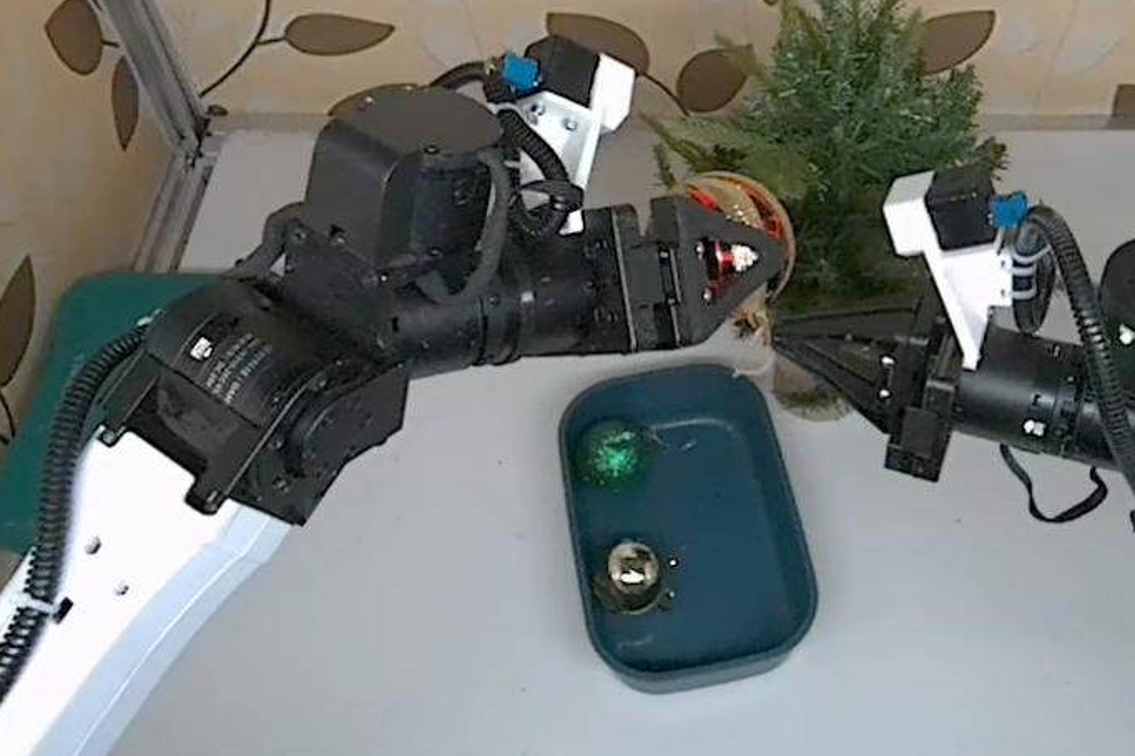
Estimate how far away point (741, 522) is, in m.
0.962
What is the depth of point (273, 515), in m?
0.440
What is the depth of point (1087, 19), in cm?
116.9
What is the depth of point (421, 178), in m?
0.456
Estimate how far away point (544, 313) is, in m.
0.529
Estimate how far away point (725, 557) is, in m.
0.928
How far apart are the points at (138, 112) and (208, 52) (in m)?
0.089
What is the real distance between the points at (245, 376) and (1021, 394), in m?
0.354
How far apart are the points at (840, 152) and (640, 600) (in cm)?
36.8
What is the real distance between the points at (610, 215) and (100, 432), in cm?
21.3
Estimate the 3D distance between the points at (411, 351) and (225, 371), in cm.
7.7
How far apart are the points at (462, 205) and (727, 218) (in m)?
0.162
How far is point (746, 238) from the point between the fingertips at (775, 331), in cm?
8.5
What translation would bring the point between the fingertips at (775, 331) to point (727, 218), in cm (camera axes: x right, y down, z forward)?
-2.7, -5.9, -6.0
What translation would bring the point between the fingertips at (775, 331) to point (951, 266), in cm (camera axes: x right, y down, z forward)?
7.7, -3.6, -7.9
